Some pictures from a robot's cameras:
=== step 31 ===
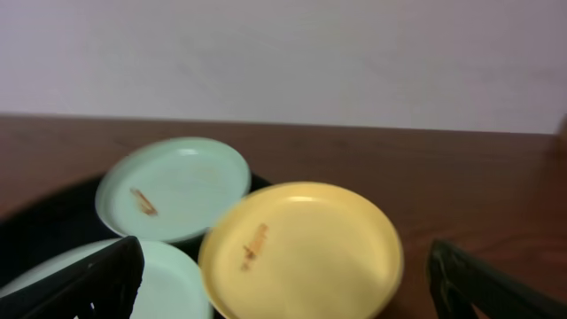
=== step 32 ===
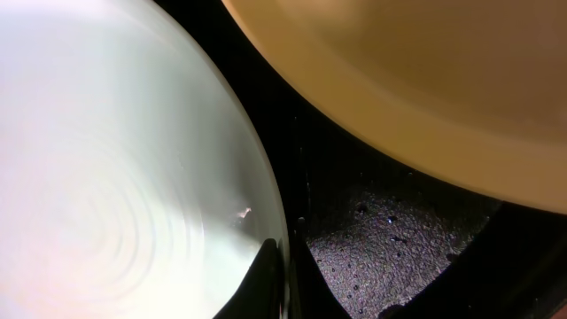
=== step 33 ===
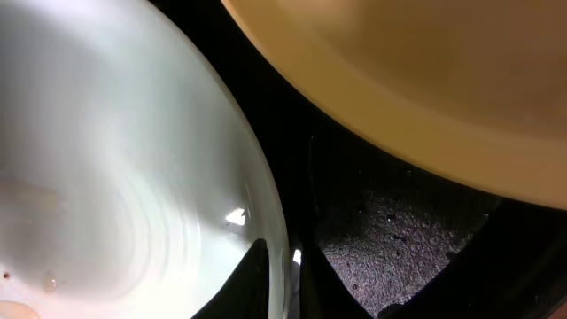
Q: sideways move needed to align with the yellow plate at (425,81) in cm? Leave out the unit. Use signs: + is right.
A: 3
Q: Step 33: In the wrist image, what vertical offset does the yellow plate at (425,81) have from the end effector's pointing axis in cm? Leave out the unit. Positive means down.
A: -6
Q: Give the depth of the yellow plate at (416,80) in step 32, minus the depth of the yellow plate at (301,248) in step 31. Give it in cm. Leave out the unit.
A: -22
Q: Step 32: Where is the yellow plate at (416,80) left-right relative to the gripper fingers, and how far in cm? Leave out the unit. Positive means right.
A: 3
